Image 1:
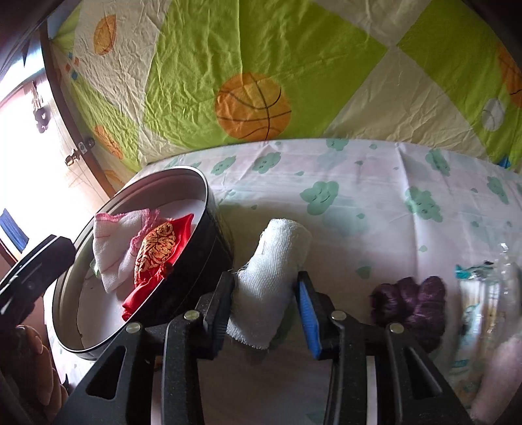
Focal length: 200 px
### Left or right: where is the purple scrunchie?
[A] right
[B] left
A

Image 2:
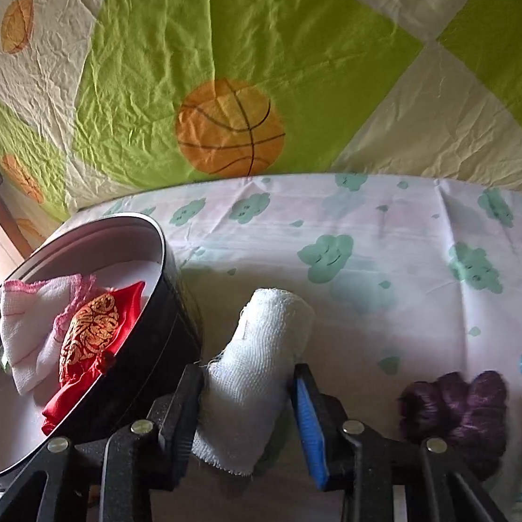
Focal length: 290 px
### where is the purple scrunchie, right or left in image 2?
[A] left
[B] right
B

